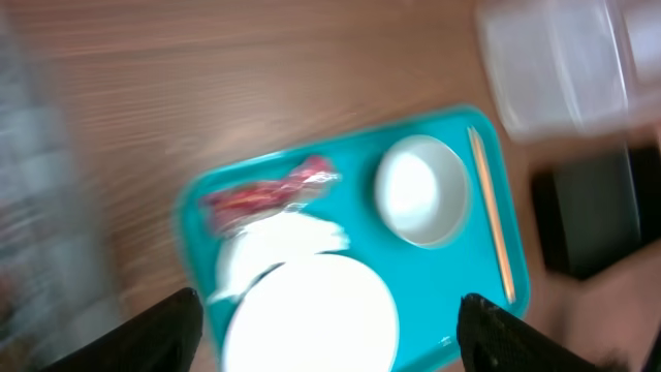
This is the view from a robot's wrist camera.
How far away does the surface at (206, 104) sit from the point where this was shot?
=> ~341 mm.
How far away does the surface at (19, 260) sit from the point where this was shot?
=> ~269 mm.
How far away does the surface at (209, 320) sit from the point where this was shot?
=> ~327 mm.
How far away does the surface at (271, 252) sit from the point where this was shot?
=> ~331 mm.
How far away does the surface at (180, 197) sit from the point where this was shot?
=> ~328 mm.
How far away does the surface at (21, 131) sit from the point where this was shot?
=> ~276 mm.
distance from camera to the surface at (358, 69)?
=> ~408 mm.
